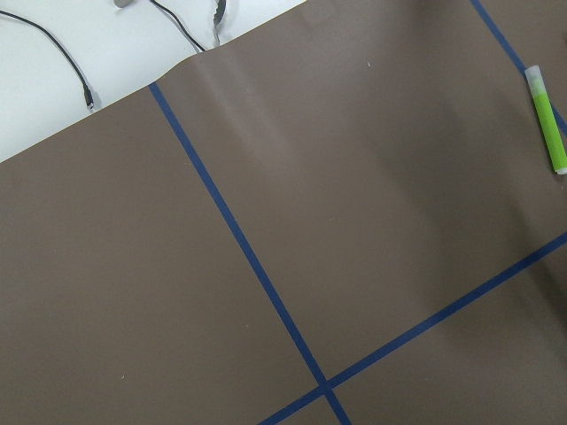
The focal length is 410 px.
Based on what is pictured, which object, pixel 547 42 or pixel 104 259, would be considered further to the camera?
pixel 547 42

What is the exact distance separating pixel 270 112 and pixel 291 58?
0.237 ft

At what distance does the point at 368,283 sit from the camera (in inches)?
18.16

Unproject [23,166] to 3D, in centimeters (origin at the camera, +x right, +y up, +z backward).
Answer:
(-30.0, 5.5, -47.3)

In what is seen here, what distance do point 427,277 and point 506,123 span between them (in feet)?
0.69

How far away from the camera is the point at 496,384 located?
0.45 meters

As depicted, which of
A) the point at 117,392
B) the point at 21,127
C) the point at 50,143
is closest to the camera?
the point at 117,392

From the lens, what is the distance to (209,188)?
0.47m

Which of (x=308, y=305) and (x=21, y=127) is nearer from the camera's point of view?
(x=308, y=305)

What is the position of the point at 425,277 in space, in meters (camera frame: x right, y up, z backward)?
(0.160, -0.071, -0.463)

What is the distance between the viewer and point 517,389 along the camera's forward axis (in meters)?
0.45

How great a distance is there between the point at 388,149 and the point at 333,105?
0.272ft

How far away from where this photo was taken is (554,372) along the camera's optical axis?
45.0cm

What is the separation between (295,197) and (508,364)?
11.73 inches

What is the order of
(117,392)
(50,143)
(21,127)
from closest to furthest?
(117,392) → (50,143) → (21,127)

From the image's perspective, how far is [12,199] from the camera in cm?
46.8

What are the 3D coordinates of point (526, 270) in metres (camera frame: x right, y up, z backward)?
(0.276, -0.064, -0.465)

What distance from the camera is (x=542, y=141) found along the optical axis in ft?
1.60

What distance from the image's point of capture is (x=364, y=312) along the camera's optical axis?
1.498 ft

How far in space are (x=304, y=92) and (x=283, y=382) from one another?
0.33 metres

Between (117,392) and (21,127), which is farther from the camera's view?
(21,127)

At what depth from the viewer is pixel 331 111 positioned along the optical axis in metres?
0.49

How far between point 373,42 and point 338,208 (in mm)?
211
